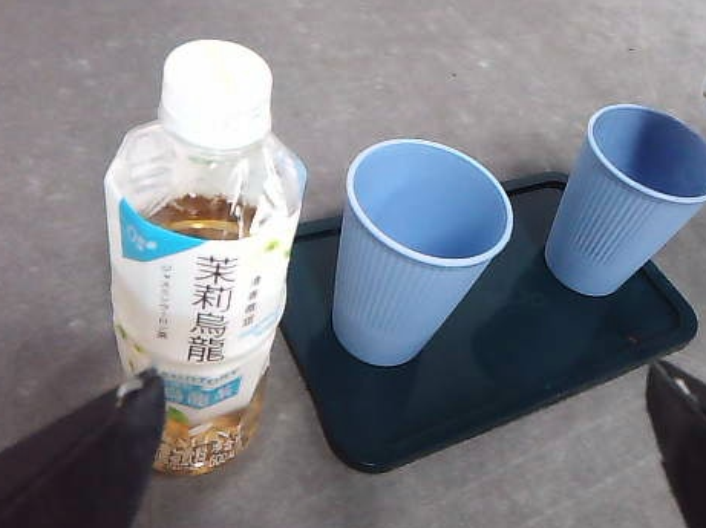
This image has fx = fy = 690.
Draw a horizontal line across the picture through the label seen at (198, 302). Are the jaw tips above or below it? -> below
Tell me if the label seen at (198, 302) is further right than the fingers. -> nope
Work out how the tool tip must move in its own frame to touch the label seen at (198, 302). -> left: 7.0 centimetres; down: 3.5 centimetres; forward: 10.0 centimetres
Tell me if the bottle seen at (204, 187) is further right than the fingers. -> nope
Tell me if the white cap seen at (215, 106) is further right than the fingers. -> nope
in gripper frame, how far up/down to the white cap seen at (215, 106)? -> up: 3.2 centimetres
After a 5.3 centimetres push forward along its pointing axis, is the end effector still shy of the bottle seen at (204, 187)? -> yep
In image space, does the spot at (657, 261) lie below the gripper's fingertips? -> nope
